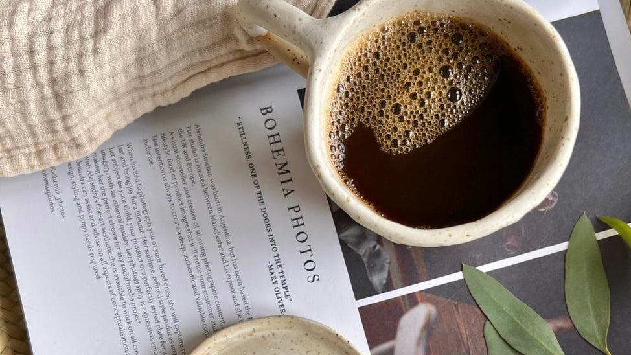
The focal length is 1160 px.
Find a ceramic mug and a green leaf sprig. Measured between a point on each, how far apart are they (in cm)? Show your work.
Ceramic mug: pixel (387, 6), depth ≈ 49.9 cm
Green leaf sprig: pixel (539, 348), depth ≈ 54.7 cm
Difference across the image ≈ 16.5 cm
Depth difference = 54.7 − 49.9 = 4.8 cm
Distance = √(difference across the image² + depth difference²) = √(16.5² + 4.8²) = 17.2 cm
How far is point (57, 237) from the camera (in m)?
0.553
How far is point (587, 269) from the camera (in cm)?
55.3
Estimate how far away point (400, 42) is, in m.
0.514
